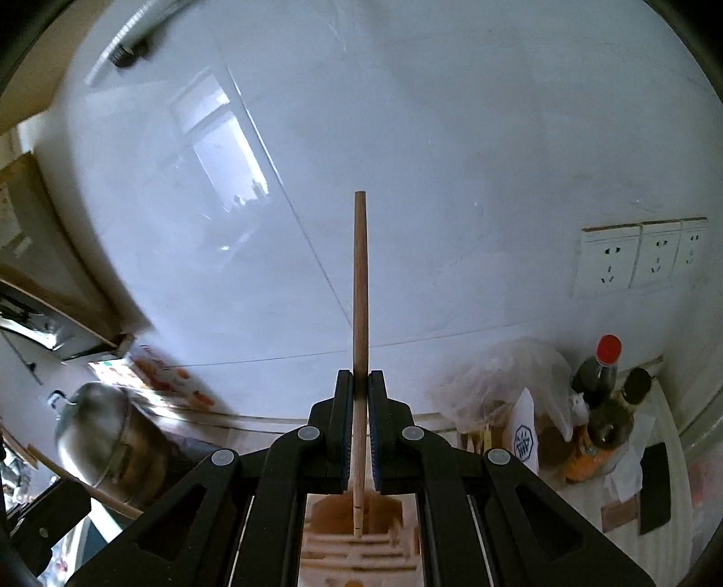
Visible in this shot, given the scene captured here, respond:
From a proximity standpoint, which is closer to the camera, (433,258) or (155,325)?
(433,258)

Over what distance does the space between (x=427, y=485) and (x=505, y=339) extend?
0.983 feet

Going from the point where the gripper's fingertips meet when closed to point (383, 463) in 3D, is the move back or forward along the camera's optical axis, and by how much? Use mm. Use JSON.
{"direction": "back", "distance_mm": 58}

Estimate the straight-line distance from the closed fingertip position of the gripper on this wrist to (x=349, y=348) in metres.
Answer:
0.23

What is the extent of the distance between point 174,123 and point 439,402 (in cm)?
45.1

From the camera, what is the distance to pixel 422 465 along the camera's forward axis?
66 mm

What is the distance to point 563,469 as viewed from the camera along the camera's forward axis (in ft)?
0.92

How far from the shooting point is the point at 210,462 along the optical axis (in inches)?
2.44

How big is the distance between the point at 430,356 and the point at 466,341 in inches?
2.00

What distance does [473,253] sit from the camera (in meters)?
0.24

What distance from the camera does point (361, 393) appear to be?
0.382 feet

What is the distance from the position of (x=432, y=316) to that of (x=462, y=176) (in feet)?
0.51

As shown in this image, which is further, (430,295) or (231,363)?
(231,363)

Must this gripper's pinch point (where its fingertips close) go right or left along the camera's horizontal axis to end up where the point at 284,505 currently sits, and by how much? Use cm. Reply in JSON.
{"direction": "left", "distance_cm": 1.8}

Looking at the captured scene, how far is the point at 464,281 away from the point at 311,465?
0.778ft

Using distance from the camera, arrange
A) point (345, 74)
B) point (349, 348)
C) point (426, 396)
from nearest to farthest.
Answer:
point (345, 74) < point (349, 348) < point (426, 396)

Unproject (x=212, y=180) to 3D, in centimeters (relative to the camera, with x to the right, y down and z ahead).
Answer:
(-14.2, -12.2, 22.1)

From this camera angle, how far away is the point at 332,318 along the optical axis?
32.2cm

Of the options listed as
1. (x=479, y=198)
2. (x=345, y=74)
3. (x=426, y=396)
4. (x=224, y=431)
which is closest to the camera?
(x=345, y=74)

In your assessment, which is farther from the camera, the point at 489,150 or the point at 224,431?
the point at 224,431

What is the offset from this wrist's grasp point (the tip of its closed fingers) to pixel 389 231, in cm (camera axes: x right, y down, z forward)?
(2.5, -10.3, 11.1)

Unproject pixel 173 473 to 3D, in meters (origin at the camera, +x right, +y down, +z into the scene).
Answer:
(-0.438, 0.392, 0.455)

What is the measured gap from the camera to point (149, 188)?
227 mm

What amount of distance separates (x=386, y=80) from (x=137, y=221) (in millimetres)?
324

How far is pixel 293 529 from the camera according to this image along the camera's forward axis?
0.04 m

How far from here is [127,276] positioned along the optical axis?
1.069 ft

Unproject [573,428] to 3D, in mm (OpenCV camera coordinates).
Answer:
(271, 155, 252)
